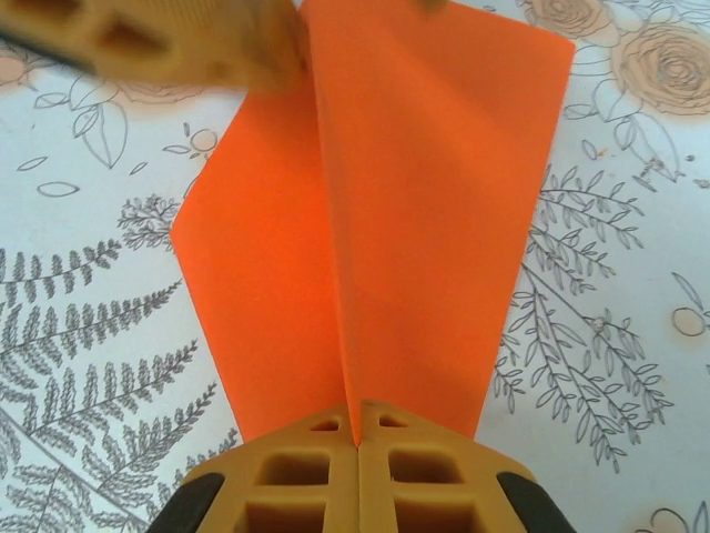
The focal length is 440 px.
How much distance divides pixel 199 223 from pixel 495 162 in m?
0.09

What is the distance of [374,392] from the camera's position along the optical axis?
0.11 m

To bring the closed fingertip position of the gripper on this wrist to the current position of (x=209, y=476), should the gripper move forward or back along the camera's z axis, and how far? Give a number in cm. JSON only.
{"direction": "back", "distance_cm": 3.0}

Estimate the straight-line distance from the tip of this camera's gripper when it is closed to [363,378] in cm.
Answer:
2.0

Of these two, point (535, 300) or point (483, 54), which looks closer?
point (535, 300)

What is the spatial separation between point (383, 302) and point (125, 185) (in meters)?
0.09

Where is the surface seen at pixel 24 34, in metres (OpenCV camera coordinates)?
(-0.050, -0.035, 0.065)

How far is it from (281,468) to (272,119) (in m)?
0.10

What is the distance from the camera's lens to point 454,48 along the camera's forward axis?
14.1 cm

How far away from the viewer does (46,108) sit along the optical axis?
143 mm

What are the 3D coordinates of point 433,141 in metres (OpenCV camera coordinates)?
(0.023, -0.037, 0.130)

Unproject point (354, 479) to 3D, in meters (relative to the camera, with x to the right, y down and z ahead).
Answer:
(0.000, 0.031, 0.063)

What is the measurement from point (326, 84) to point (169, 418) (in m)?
0.10

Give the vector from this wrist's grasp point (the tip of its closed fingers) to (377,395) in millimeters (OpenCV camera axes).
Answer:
(5, -1, 18)

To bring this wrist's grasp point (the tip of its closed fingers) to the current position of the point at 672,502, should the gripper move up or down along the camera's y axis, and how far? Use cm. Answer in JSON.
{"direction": "down", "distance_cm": 2.2}

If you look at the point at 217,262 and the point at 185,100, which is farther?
the point at 185,100

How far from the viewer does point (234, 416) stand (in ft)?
0.36

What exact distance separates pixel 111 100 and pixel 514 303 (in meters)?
0.14

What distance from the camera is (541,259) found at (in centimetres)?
12.4

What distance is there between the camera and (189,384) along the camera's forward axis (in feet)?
0.37

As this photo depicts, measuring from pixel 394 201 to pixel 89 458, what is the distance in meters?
0.10

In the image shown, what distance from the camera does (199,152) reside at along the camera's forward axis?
0.14 meters

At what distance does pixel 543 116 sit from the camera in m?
0.14

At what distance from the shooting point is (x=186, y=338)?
117 millimetres
